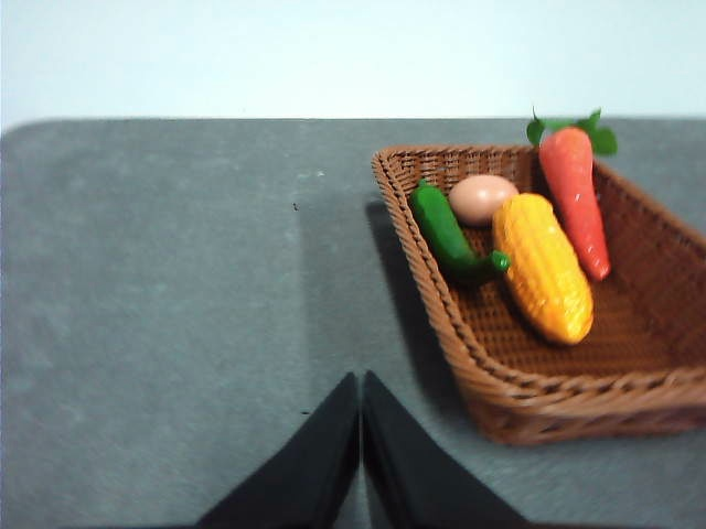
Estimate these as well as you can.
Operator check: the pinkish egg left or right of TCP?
Right.

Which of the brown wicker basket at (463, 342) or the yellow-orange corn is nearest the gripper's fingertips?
The brown wicker basket.

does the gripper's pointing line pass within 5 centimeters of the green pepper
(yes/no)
No.

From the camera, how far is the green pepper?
Approx. 36.5 centimeters.

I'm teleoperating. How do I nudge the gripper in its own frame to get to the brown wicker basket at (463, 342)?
Right by 4.5 centimeters, then down by 4.0 centimeters, then forward by 9.4 centimeters.

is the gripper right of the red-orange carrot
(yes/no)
No.

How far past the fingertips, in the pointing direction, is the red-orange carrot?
Approx. 27.8 centimeters.

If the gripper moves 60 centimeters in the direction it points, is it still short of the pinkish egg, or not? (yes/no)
No.

